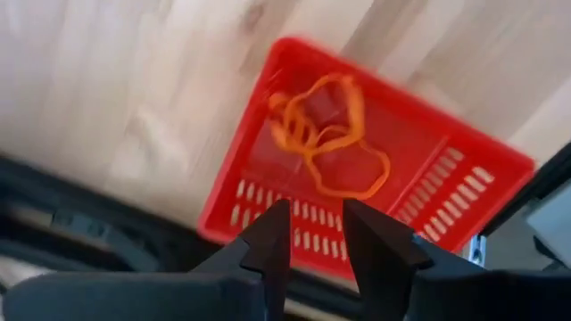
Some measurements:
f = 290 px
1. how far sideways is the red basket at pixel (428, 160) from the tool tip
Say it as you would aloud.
Nine centimetres to the right
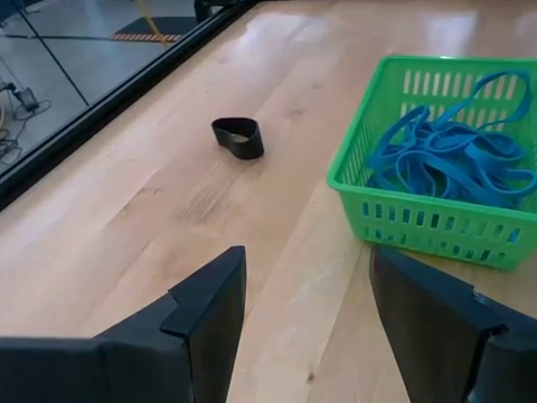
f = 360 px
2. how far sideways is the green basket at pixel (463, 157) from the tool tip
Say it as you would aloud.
Ten centimetres to the right
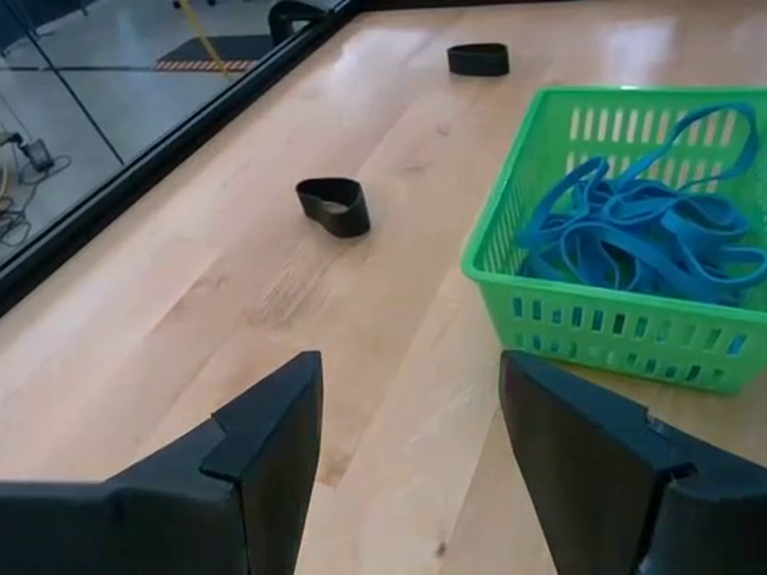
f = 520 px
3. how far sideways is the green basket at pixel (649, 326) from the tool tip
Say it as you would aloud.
Nine centimetres to the right
